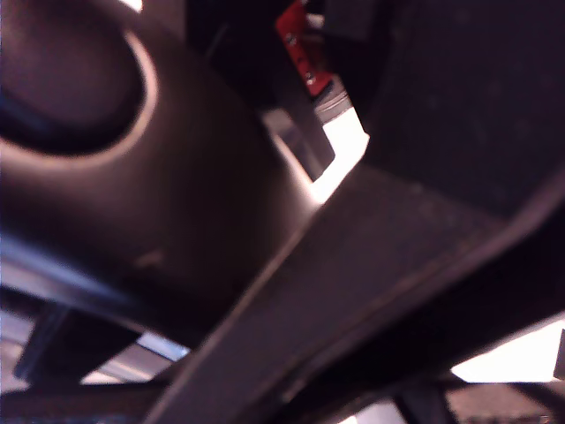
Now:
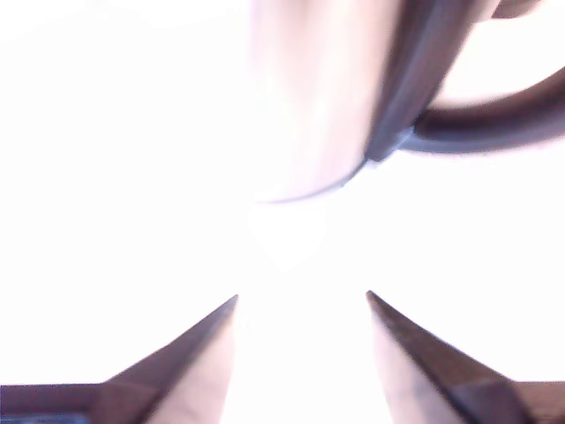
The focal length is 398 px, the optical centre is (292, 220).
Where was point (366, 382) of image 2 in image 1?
out of view
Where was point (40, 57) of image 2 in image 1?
out of view
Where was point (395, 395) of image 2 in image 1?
on the gripper
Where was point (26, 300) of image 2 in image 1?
out of view
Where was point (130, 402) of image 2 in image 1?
on the gripper
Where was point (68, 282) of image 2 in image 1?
out of view
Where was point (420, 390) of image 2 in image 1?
on the gripper
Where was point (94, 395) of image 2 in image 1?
on the gripper
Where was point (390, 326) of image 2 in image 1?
on the gripper
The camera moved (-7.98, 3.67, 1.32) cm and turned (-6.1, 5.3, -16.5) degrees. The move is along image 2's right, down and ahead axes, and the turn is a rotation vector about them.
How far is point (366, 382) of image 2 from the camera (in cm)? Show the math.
Match in image 1: out of view, so can't triangulate
Depth by eye ≈ 19.2 cm
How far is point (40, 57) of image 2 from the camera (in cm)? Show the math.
Match in image 1: out of view, so can't triangulate
Depth by eye ≈ 24.8 cm
